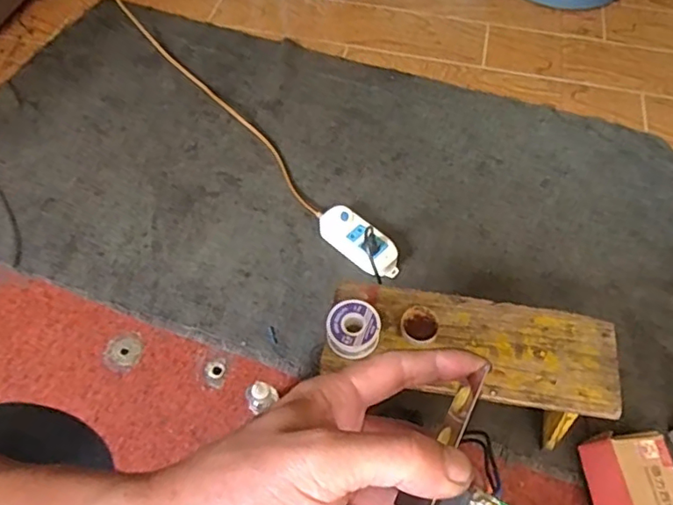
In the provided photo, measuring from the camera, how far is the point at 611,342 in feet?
1.887

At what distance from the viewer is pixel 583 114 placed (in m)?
1.016

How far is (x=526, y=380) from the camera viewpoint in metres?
0.556

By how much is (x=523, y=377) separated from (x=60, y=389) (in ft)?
1.940

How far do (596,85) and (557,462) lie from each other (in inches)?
29.38

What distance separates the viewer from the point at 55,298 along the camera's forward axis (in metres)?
0.818

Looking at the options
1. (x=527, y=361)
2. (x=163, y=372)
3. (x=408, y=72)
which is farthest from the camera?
(x=408, y=72)

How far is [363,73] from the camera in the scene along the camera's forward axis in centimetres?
109.3

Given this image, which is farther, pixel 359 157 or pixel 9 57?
pixel 9 57

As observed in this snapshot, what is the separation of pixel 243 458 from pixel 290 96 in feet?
3.031

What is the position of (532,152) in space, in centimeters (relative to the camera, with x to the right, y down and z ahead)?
(35.4, -18.1, 96.8)

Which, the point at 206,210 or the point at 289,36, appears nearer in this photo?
the point at 206,210

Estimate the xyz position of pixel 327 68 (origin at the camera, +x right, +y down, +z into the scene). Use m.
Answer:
(-0.016, -0.369, 1.096)

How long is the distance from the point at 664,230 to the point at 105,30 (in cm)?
115.1

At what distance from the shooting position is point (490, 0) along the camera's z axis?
4.024 feet

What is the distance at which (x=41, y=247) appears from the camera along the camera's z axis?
0.860m

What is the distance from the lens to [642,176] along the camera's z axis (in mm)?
940

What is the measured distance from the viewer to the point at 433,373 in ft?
0.865

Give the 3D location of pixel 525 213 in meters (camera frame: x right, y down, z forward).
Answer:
(0.315, -0.064, 0.894)

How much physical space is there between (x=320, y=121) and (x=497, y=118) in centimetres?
33.1

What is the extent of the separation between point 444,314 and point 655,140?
2.231ft

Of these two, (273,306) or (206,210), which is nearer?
(273,306)

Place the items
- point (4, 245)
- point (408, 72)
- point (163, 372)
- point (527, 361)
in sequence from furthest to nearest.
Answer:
point (408, 72), point (4, 245), point (163, 372), point (527, 361)
